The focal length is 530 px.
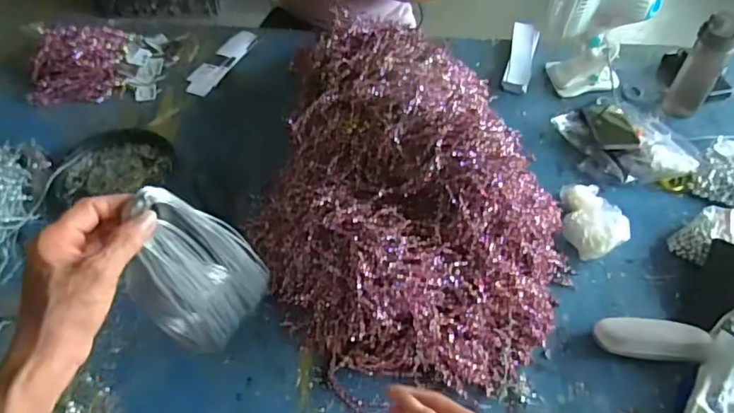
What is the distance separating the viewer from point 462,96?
0.897 meters

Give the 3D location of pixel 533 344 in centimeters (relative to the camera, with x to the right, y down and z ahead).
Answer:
(24.3, 20.1, 77.5)

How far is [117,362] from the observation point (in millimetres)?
792

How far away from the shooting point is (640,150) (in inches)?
40.13

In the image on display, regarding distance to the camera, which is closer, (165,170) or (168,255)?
(168,255)

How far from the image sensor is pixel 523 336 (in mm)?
775

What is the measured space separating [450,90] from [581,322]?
42.3cm

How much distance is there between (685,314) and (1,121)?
128.9 cm

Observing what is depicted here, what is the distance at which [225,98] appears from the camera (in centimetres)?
114.4

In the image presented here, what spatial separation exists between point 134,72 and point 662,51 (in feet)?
3.908

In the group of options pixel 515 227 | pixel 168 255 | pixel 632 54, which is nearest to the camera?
pixel 168 255

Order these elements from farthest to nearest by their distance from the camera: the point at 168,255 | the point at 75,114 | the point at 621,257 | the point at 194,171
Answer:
the point at 75,114 > the point at 194,171 > the point at 621,257 > the point at 168,255

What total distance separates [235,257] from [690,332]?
67.6 centimetres

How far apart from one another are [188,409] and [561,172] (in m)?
0.768

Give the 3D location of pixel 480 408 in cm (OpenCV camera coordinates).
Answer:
(15.8, 28.1, 73.8)

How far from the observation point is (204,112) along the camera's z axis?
1.114 m

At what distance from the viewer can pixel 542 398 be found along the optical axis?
29.17 inches

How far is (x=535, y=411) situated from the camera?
73.1 centimetres

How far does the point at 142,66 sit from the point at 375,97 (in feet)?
1.985

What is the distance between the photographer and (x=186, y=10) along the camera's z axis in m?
2.581

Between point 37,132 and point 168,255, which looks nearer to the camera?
point 168,255

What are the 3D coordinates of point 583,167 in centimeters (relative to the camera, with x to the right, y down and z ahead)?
(41.5, -7.5, 102.0)

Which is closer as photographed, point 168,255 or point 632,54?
point 168,255
